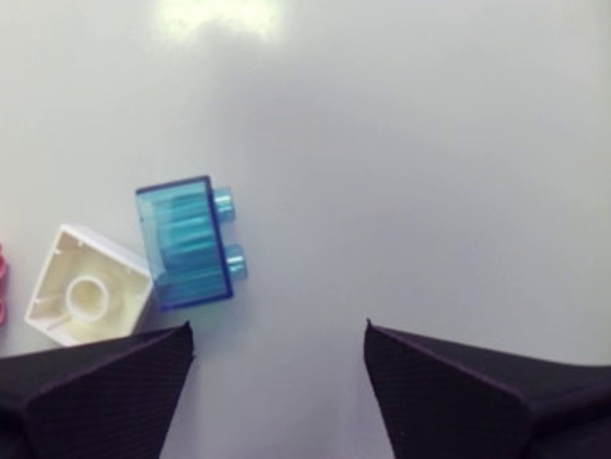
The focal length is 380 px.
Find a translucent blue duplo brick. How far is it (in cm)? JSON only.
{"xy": [197, 265], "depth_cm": 9.4}
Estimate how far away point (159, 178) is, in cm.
12.0
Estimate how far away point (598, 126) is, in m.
0.15
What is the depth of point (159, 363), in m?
0.09
